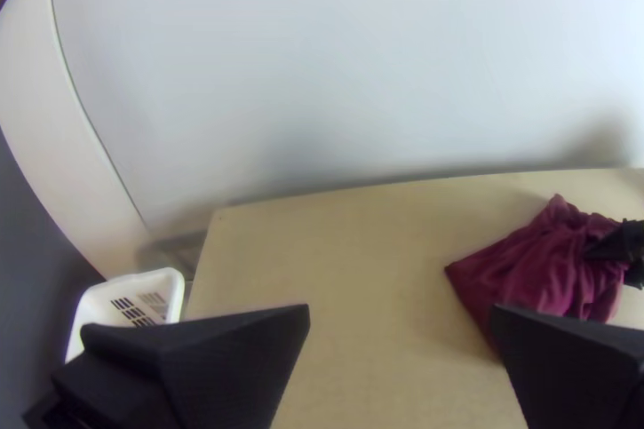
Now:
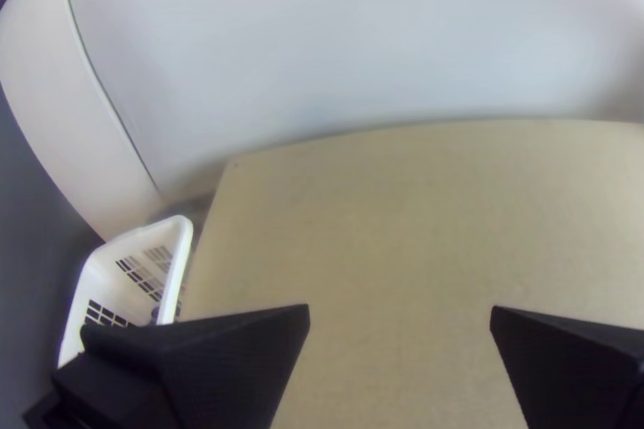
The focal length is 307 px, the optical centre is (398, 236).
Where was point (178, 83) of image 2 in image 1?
[165, 130]
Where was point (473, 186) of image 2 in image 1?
[439, 249]
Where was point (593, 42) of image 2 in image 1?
[567, 88]
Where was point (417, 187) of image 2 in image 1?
[387, 250]
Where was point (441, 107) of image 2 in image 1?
[415, 158]
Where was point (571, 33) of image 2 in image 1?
[545, 81]
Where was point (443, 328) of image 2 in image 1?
[406, 383]
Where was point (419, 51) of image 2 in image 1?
[394, 107]
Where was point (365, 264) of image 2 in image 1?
[340, 325]
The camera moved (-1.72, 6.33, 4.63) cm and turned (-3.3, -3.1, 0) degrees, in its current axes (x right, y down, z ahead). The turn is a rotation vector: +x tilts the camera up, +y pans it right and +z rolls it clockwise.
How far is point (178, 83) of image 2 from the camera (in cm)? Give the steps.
Match in image 1: (165, 130)
Lens distortion: too large to triangulate
Estimated depth ≈ 46.8 cm
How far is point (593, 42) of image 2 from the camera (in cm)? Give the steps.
Match in image 1: (567, 88)
Lens distortion: too large to triangulate
Estimated depth ≈ 47.5 cm
